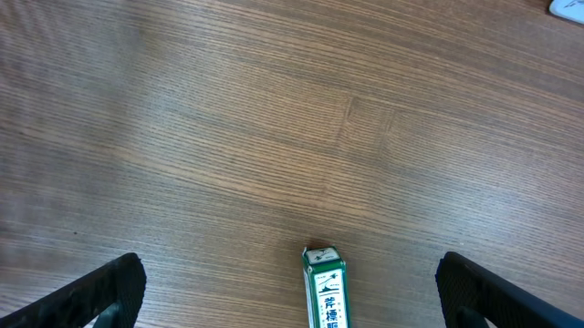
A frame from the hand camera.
end effector lateral offset to the teal packet: 2.5 cm to the right
forward distance from the gripper tips along the tool axis to the teal packet: 9.4 cm
